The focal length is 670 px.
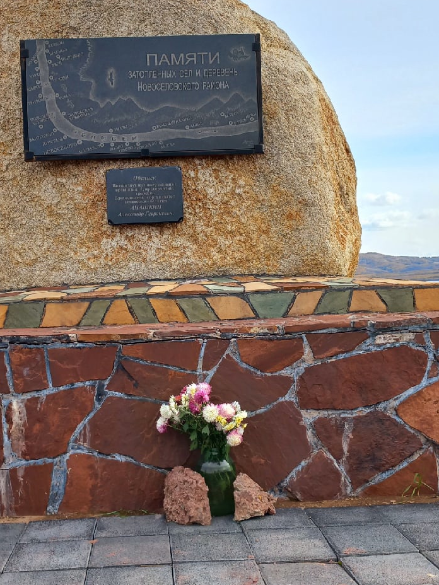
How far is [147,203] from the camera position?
15.8 feet

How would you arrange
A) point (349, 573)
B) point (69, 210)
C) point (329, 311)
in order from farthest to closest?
1. point (69, 210)
2. point (329, 311)
3. point (349, 573)

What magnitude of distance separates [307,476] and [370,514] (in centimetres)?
37

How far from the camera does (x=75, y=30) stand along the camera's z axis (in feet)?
16.2

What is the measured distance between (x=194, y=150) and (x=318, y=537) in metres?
2.79

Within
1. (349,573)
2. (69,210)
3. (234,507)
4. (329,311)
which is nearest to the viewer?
(349,573)

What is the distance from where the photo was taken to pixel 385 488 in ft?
12.1

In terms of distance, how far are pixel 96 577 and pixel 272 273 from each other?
2750 millimetres

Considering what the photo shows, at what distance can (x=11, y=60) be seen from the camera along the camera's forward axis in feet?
16.2

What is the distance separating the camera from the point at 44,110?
4.73 meters

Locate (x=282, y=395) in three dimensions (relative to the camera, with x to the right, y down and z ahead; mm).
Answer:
(331, 546, 3628)

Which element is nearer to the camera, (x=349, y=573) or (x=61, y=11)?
(x=349, y=573)

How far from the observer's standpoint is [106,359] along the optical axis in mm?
3560

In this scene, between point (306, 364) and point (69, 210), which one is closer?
point (306, 364)

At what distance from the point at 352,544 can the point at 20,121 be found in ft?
12.0

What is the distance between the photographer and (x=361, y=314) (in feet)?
13.1

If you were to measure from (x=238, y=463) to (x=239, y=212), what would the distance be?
2.00 m

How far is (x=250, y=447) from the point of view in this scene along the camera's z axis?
3598 mm

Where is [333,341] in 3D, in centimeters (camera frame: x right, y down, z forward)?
(61, 26, 365)

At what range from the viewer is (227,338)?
3.62m

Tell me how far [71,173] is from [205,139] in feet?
3.30

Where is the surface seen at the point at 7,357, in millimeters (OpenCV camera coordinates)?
(-1122, 341, 3525)
